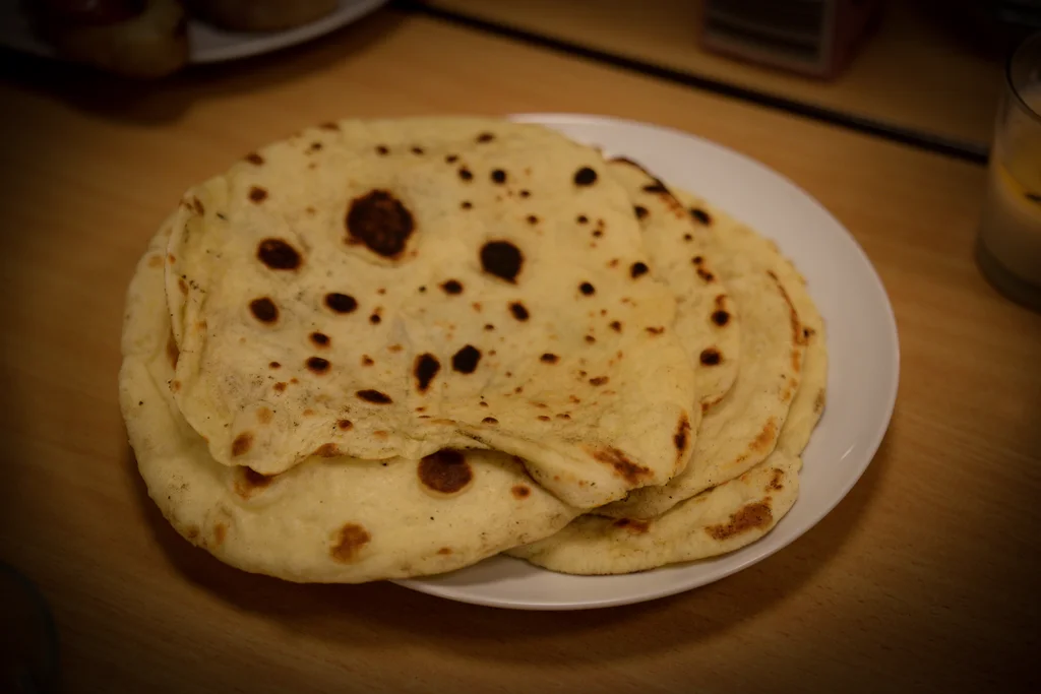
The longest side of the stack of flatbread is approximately 25.5 cm.
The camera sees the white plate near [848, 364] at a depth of 53.7 cm.
